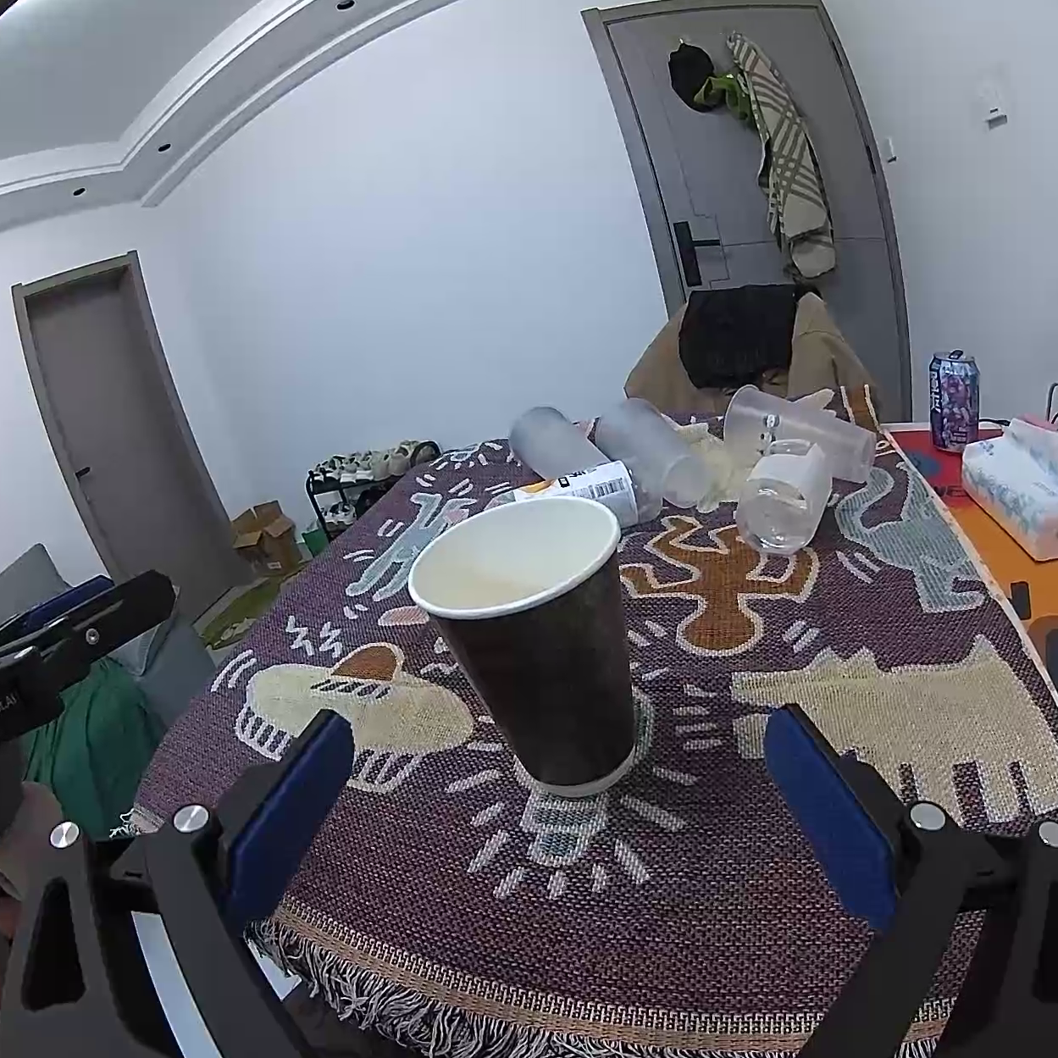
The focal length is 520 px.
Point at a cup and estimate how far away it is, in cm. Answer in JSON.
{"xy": [536, 641], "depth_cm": 18.4}
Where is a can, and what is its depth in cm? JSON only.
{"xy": [953, 401], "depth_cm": 43.7}
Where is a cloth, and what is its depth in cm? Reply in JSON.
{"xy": [727, 870], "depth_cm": 19.1}
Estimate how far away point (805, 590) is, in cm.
34.2
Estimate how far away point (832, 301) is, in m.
1.47
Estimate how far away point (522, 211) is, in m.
1.57
